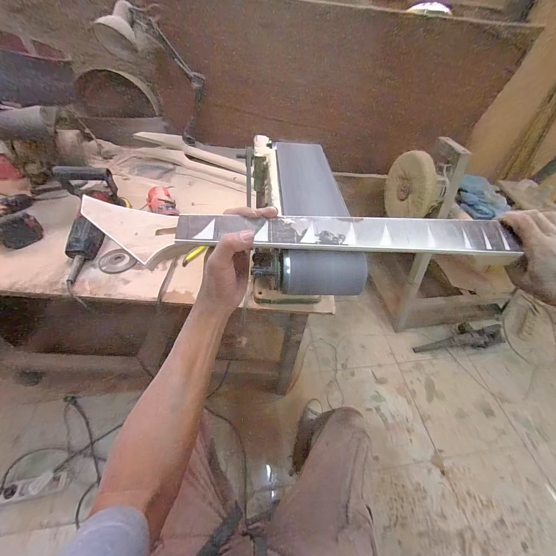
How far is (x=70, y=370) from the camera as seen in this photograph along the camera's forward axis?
41.42 inches

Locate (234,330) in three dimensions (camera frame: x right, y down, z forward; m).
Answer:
(-0.210, 0.252, 1.241)

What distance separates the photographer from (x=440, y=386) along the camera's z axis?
1.206 metres

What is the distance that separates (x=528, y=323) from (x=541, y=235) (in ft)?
4.787

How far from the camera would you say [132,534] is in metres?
0.229

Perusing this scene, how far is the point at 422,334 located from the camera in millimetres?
1356

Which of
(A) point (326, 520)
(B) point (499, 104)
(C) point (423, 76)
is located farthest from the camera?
(B) point (499, 104)

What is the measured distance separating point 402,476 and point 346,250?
1077 mm

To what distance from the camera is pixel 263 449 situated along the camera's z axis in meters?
1.012

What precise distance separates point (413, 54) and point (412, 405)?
1.423 metres

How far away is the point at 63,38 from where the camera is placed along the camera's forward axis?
3.246 ft

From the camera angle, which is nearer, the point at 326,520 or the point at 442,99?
the point at 326,520

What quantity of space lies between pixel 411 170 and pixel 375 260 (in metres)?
0.718

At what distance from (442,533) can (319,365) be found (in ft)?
2.214

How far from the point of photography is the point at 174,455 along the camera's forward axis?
292 mm

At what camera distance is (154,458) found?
0.923 feet

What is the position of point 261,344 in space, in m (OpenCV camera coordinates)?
(-0.079, 0.327, 1.255)

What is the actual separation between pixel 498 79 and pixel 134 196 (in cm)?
132.8

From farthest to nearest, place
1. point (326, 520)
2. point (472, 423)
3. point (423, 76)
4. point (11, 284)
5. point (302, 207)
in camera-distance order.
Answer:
point (472, 423) → point (423, 76) → point (11, 284) → point (326, 520) → point (302, 207)

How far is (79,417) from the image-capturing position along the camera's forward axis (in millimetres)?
1013

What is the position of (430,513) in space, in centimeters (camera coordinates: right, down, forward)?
(53.4, 82.6, 90.3)

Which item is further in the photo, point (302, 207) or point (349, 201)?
point (349, 201)

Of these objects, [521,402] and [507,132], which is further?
[507,132]
